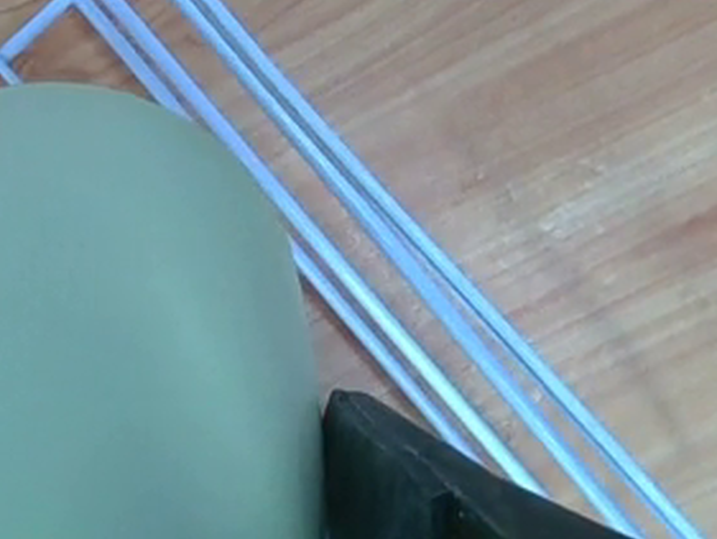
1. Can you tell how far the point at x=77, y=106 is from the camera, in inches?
I'd say 5.8 inches.
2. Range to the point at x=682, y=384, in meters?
The point at x=682, y=384 sits about 0.311 meters away.
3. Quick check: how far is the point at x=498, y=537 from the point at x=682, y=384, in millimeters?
Somewhere around 226 millimeters.
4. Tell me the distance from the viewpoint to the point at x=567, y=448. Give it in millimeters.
Estimated at 307 millimeters.
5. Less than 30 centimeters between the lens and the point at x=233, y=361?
Yes.
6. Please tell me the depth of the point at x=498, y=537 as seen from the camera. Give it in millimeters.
About 95 millimeters.
